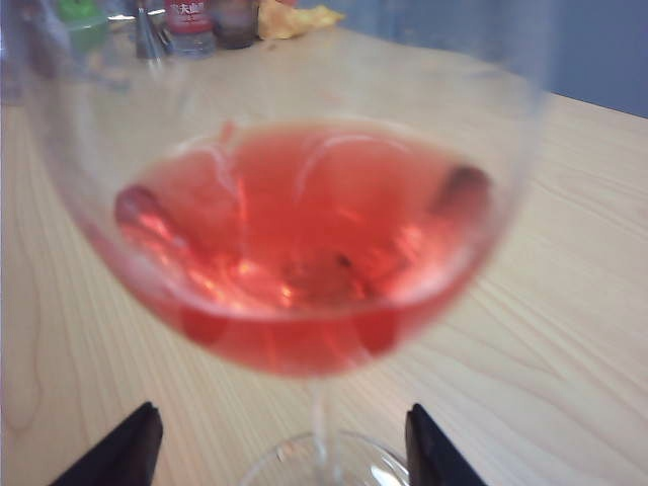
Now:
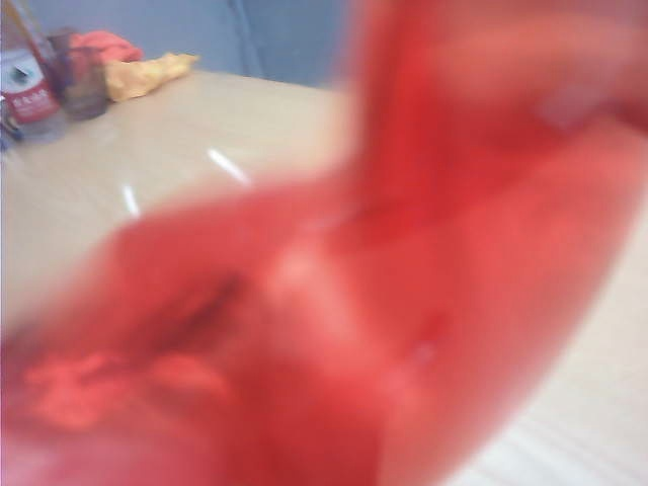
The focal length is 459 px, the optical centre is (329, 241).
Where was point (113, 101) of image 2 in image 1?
[260, 39]
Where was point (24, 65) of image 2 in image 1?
out of view
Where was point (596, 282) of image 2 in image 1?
out of view
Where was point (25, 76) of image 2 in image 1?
out of view
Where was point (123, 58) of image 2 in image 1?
[278, 0]
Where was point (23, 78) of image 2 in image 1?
out of view
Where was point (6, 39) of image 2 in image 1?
out of view
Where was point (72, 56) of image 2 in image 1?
out of view
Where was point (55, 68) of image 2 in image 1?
out of view
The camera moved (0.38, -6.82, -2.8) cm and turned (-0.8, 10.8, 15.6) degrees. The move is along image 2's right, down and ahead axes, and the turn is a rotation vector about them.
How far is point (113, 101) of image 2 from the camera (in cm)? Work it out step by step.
Match in image 1: (260, 39)
Lens distortion: small
Without the rotation = (260, 39) rotated by (0.8, -10.8, -15.6) degrees = (111, 59)
Parallax in y = 59 - 101 = -42 px
Pixels from centre = 59 - 241 = -182 px
Depth = (focal length * move down - pixels from centre * move ahead) / parallax = (459 * (-6.82) - (-182) * (-2.8)) / (-42) = (-3130.38 - 509.6) / (-42) = -3639.98 / (-42) = 86.7 cm
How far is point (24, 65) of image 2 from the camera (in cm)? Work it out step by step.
Match in image 1: out of view, so can't triangulate
Depth by eye ≈ 70.6 cm
